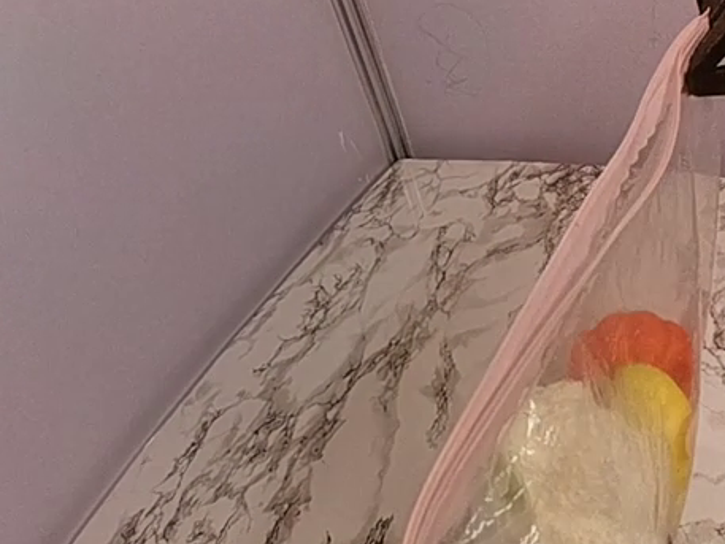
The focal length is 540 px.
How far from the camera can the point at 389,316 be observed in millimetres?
602

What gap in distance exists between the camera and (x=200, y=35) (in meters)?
0.61

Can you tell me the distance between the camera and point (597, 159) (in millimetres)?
734

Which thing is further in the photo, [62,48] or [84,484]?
[84,484]

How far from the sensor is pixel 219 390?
60.4 centimetres

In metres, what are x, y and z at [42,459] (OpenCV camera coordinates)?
(-0.356, 0.196, 0.492)

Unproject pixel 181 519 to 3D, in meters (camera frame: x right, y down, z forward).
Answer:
(-0.184, 0.241, 0.473)

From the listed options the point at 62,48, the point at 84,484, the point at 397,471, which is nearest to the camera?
the point at 397,471

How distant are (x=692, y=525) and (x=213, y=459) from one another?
1.487 feet

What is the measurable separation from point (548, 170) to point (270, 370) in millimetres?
471

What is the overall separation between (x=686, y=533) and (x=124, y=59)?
702 millimetres

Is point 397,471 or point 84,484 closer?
point 397,471

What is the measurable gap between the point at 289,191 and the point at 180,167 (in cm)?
18.4

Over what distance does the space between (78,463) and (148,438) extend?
92 mm

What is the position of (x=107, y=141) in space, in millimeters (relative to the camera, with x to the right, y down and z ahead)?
(-282, -146, 538)

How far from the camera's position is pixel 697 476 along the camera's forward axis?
1.087 ft

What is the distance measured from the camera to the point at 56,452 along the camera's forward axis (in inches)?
19.92

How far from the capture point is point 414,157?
941 millimetres

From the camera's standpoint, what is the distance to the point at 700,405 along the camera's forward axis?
1.233 feet

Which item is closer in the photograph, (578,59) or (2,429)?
(2,429)

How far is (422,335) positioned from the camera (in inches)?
22.07

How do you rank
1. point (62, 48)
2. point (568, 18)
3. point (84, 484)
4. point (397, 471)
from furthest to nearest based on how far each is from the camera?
point (568, 18), point (84, 484), point (62, 48), point (397, 471)

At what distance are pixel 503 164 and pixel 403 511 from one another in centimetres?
55.1
